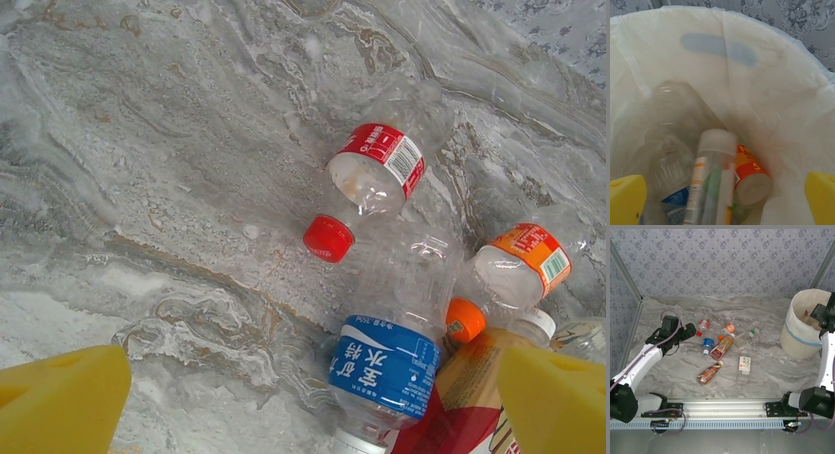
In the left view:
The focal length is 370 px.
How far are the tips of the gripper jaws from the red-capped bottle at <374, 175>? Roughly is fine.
Looks like 16 cm.

